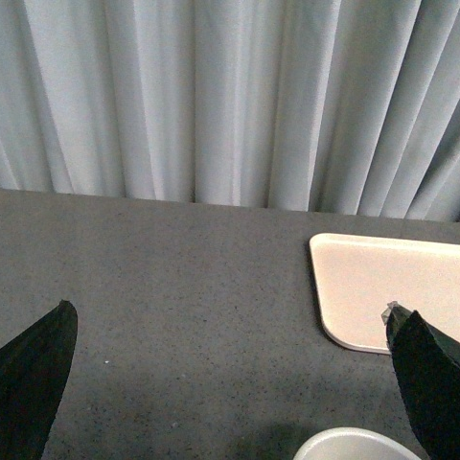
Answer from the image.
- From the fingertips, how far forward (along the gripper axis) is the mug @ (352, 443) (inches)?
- 2.8 in
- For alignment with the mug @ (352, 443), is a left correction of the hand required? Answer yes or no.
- no
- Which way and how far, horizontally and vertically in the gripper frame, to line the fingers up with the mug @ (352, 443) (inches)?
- right 3.8 in, down 6.9 in
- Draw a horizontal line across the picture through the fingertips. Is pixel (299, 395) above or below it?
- below
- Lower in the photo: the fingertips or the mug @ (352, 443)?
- the mug @ (352, 443)
